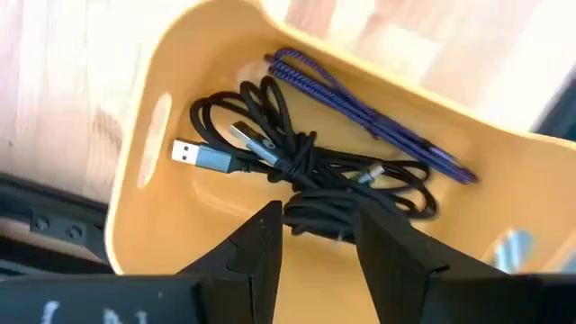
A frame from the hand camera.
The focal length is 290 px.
In the wrist-mounted camera's frame, is an up or a down shift needed to point at the yellow bin near column 148, row 135? -> up
How far away is the silver plug near column 194, row 155 from the hand's fingertips? Report lengths in cm. -> 7.9 centimetres
Test item: indicate whether the yellow bin near column 148, row 135 is located left or right of the gripper. -> left
